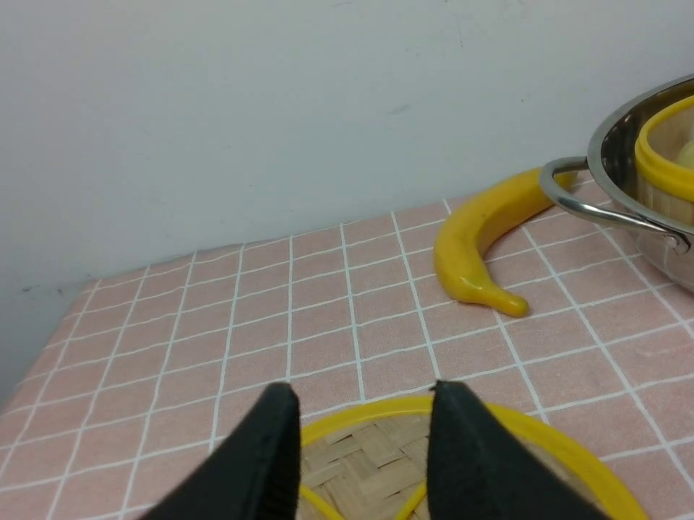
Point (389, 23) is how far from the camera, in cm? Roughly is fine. About 51cm from the camera.
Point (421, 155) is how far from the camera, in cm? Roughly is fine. About 57cm from the camera.
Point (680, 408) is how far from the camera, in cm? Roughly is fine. About 32cm from the camera.
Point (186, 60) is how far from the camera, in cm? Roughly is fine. About 52cm from the camera.
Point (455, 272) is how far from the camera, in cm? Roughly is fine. About 44cm from the camera.
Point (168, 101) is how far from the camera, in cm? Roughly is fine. About 54cm from the camera.
